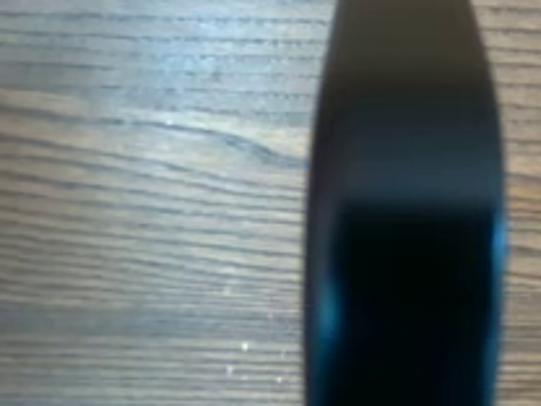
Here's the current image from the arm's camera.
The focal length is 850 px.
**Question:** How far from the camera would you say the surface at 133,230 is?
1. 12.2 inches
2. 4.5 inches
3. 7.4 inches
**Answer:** 1. 12.2 inches

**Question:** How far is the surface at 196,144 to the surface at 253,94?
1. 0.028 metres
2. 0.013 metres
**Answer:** 1. 0.028 metres

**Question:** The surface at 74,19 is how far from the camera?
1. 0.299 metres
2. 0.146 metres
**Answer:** 1. 0.299 metres

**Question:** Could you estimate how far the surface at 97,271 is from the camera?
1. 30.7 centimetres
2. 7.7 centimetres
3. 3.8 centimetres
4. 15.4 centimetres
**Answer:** 1. 30.7 centimetres

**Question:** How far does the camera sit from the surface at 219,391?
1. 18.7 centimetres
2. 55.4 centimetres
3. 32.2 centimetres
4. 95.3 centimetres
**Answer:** 3. 32.2 centimetres

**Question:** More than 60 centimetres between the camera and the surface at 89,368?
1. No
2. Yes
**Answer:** 1. No

